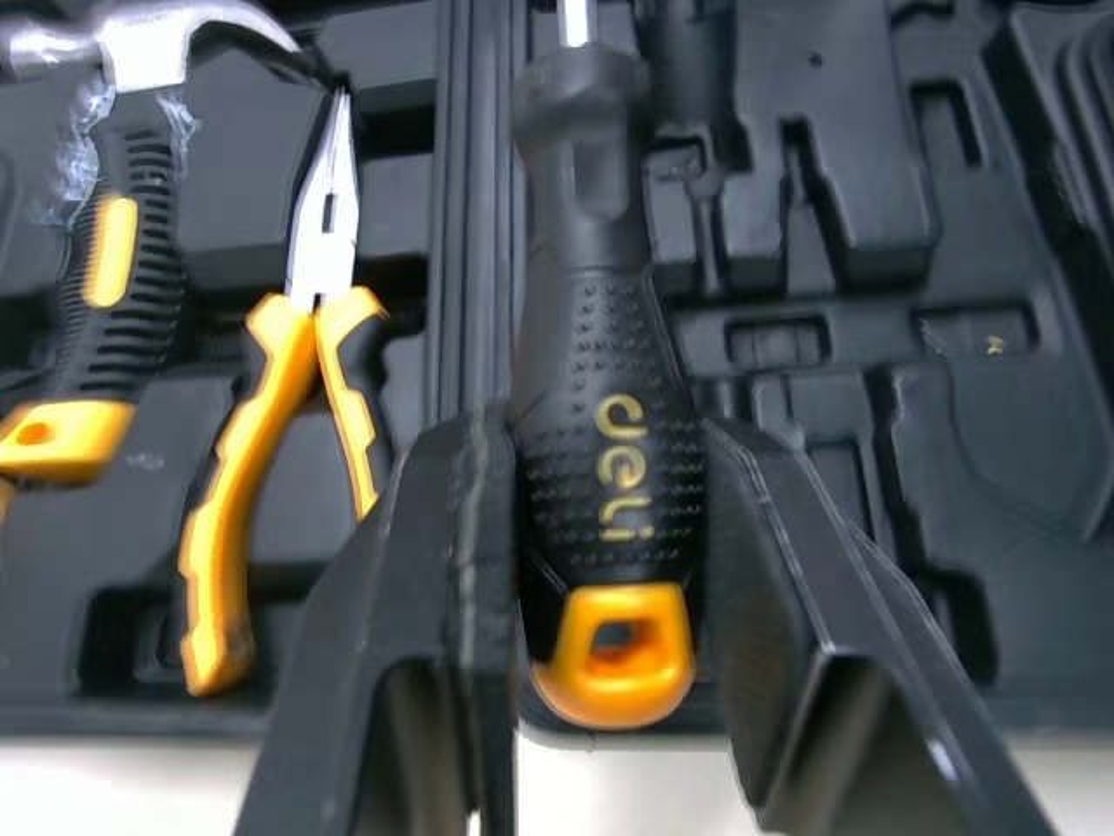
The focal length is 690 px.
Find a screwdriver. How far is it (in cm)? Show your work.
Pixel: (601, 436)
Endpoints: (510, 371), (673, 359)
Apparent size = sqrt((673 - 510)^2 + (371 - 359)^2) = 163 px
Physical size ≈ 2.0 cm
Depth = focal length * physical size / apparent size = 690 * 2.0 / 163 = 8.5 cm
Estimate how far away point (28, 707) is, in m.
0.15
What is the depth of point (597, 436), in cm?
7.8
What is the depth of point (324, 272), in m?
0.18
